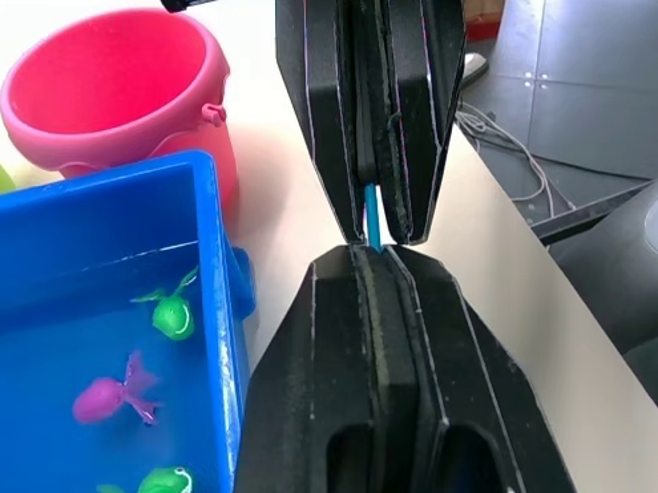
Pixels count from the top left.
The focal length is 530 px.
the surface at <184, 273> camera distance (mm) = 276
estimated depth of the surface at <282, 246> (mm) = 299
sensor-to-surface at <129, 60> distance (mm) = 315
spatial distance the surface at <311, 121> to the surface at <129, 60> (mm) = 256
real distance the surface at <120, 314> to the surface at <184, 273> (mm) = 38
spatial distance the surface at <282, 246> to the surface at <403, 299> (mm) = 232
camera-to-surface at <148, 302> distance (mm) = 271
depth diff the surface at <120, 314> - the surface at <403, 299> (mm) = 199
